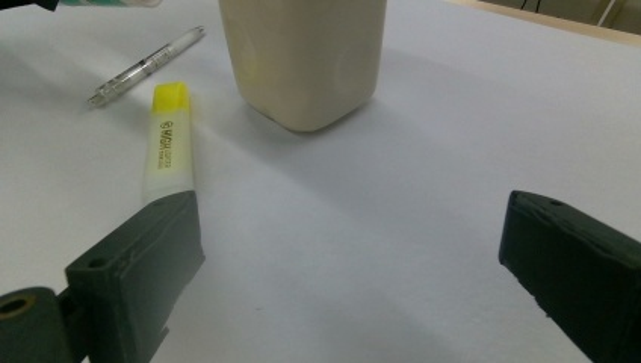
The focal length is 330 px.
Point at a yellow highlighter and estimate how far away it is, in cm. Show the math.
Pixel: (168, 148)
Endpoints: (148, 143), (190, 141)
Size in the image = √((190 - 148)² + (143 - 141)²) = 42 px
Actual size ≈ 2.4 cm
Depth = focal length · actual size / size in the image = 330 · 2.4 / 42 = 18.9 cm
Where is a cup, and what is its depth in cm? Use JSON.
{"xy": [303, 58], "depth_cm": 17.1}
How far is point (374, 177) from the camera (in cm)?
18.6
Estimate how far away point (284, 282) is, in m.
0.143
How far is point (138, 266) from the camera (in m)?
0.062
